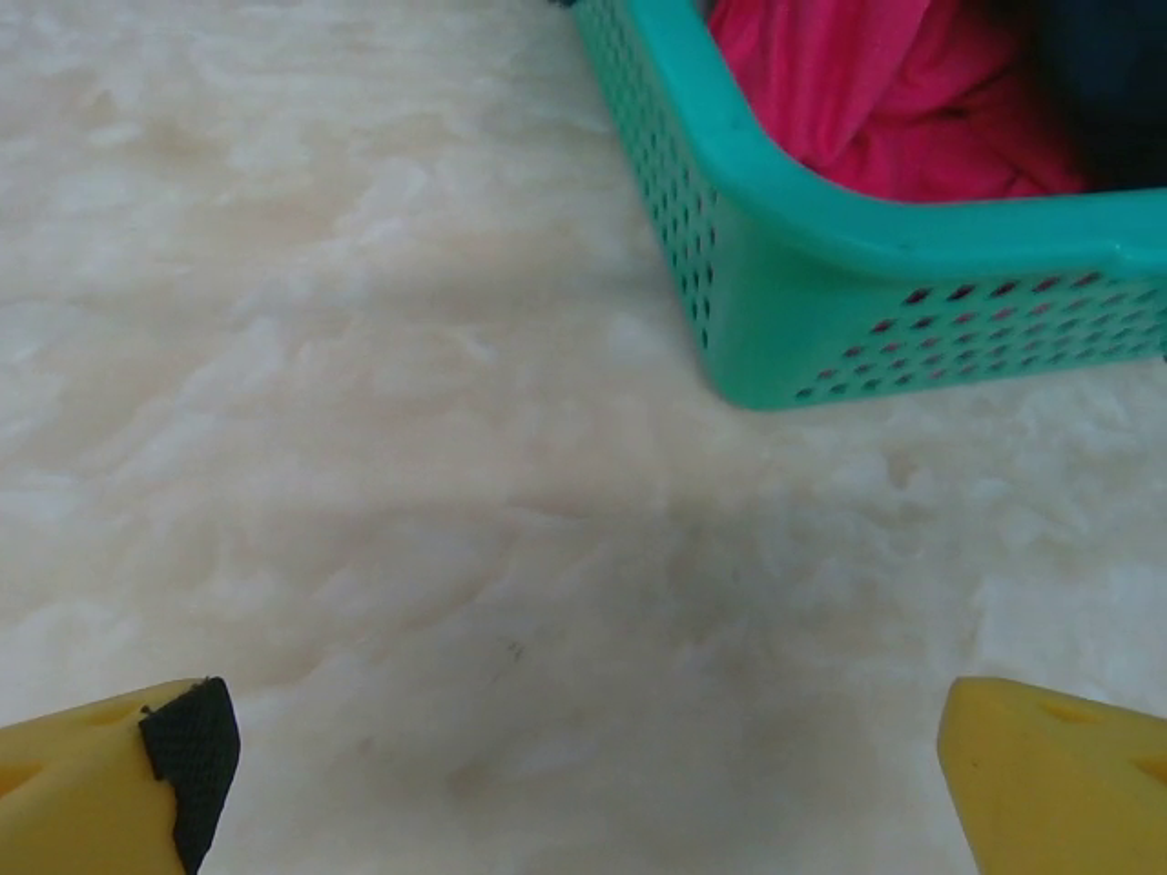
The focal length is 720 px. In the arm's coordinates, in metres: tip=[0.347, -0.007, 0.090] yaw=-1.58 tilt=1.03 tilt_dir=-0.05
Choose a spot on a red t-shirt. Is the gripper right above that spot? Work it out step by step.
Red t-shirt: pixel (876, 92)
Going straight down, the gripper lands at: (561, 796)
Error right in the image ≈ 0.073 m
Error up in the image ≈ 0.151 m
Image right, in the arm's axes = (cos(yaw), sin(yaw)) = (cos(-1.58), sin(-1.58)) = (-0.009, -1.000)
Image up, in the arm's axes = (-sin(yaw), cos(yaw)) = (1.000, -0.009)
Move = error right * image right + error up * image up = 0.073 * (-0.009, -1.000) + 0.151 * (1.000, -0.009) = (0.150, -0.074) m
Goal = tip + move = (0.347, -0.007) + (0.150, -0.074) = (0.497, -0.081) m
Distance to move = sqrt(0.150^2 + (-0.074)^2) = 0.167 m
Lined up (within 0.02 m)? 0.167 >= 0.02, so no
